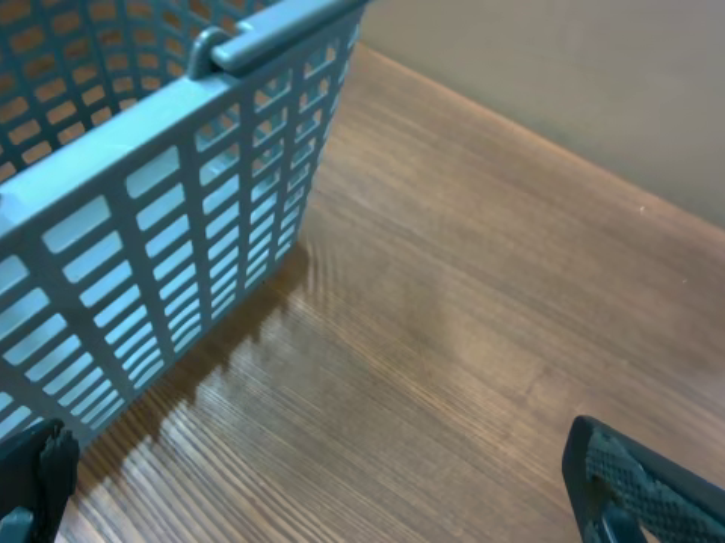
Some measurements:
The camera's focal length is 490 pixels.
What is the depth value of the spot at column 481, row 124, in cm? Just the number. 61.4
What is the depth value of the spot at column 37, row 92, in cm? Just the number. 38.3
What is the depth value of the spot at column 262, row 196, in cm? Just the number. 29.0
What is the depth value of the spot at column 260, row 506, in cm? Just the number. 34.1
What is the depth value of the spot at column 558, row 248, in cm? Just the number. 52.3
